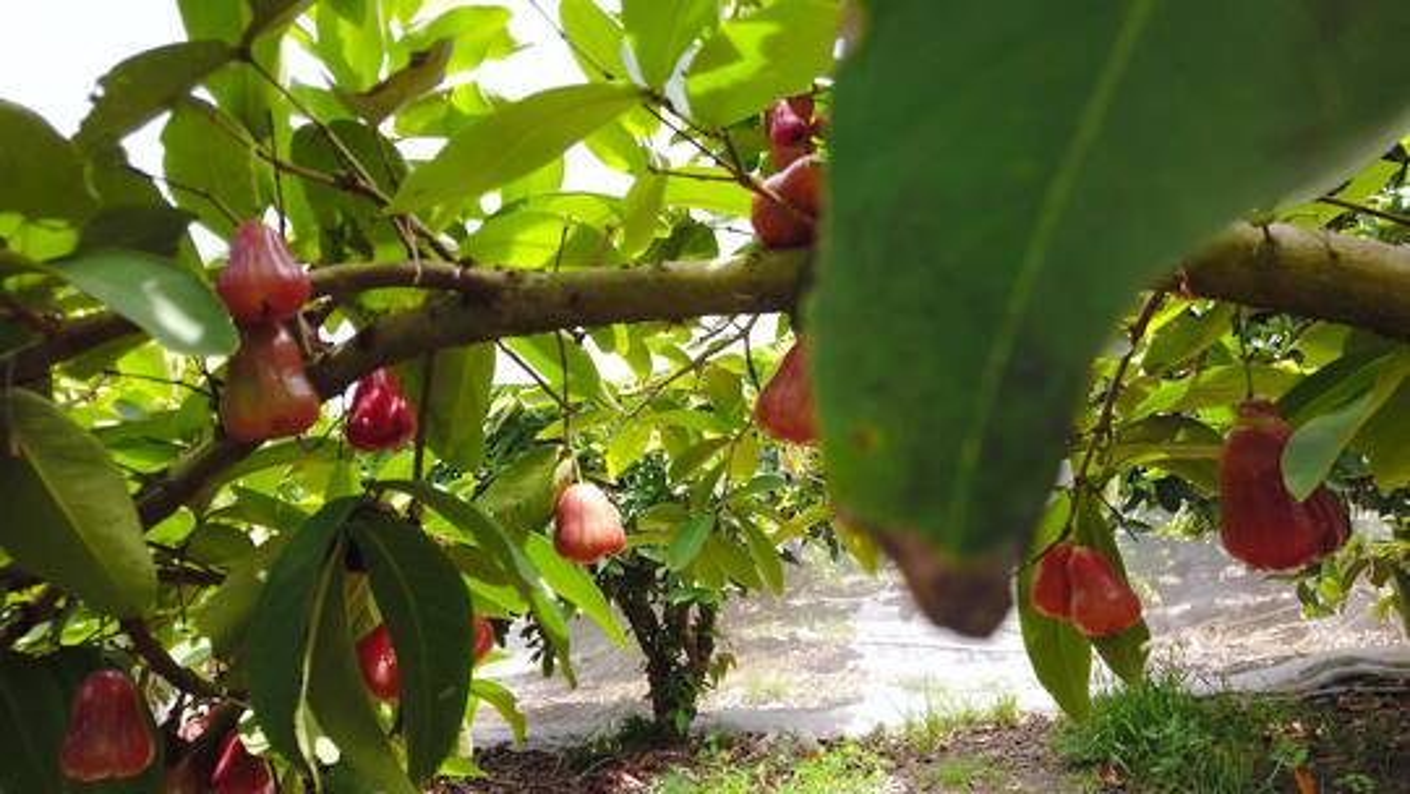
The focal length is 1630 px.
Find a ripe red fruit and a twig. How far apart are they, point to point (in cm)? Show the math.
Ripe red fruit: pixel (1270, 500), depth ≈ 63.9 cm
Twig: pixel (1103, 419), depth ≈ 72.2 cm
Gap in the image plane ≈ 5.4 cm
Depth gap = 72.2 − 63.9 = 8.3 cm
Straight-line distance = √(gap in the image plane² + depth gap²) = √(5.4² + 8.3²) = 9.9 cm
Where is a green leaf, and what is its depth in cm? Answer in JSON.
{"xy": [291, 628], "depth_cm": 60.3}
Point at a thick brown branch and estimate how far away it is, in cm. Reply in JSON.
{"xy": [500, 319], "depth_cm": 57.7}
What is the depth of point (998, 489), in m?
0.286
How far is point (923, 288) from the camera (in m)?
0.294
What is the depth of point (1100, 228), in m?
0.292
